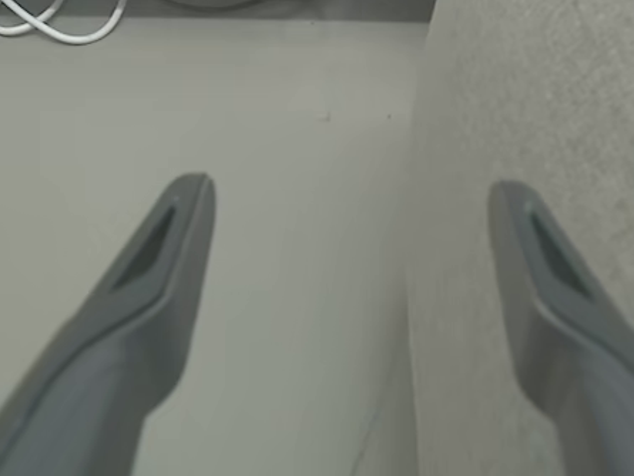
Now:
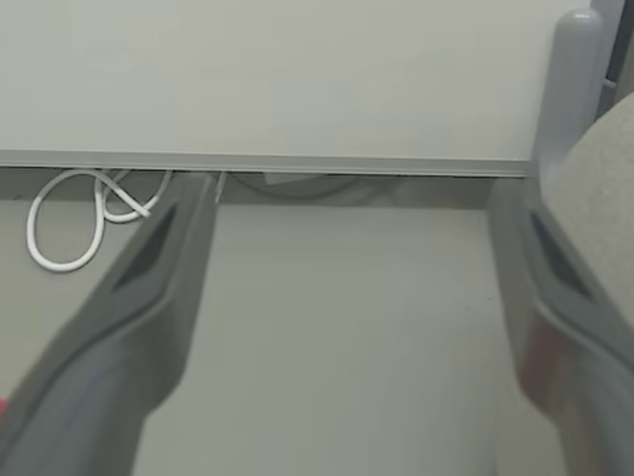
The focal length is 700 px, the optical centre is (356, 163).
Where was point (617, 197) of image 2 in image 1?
out of view
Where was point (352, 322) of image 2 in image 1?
[268, 134]
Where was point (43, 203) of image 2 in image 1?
out of view
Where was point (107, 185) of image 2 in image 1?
out of view
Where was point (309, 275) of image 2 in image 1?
[223, 89]
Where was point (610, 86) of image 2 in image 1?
out of view
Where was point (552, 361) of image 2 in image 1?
on the gripper
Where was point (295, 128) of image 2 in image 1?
out of view
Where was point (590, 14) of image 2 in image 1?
out of view
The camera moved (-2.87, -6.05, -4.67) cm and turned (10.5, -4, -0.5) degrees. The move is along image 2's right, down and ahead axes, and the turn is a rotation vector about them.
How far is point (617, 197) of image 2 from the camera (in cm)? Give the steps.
In image 1: out of view, so can't triangulate
Depth: about 28.2 cm
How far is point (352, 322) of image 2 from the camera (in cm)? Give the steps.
In image 1: (268, 134)
Lens distortion: small
With the camera's turn undone = (268, 134) rotated by (-10.5, 4, 0.5) degrees = (317, 262)
Shift in y = 262 - 322 = -60 px
Pixels from centre = 262 - 163 = 99 px
Depth = (focal length * move down - pixels from centre * move ahead) / shift = (700 * (-6.05) - 99 * (-4.67)) / (-60) = (-4235 - (-462.33)) / (-60) = -3772.67 / (-60) = 62.9 cm
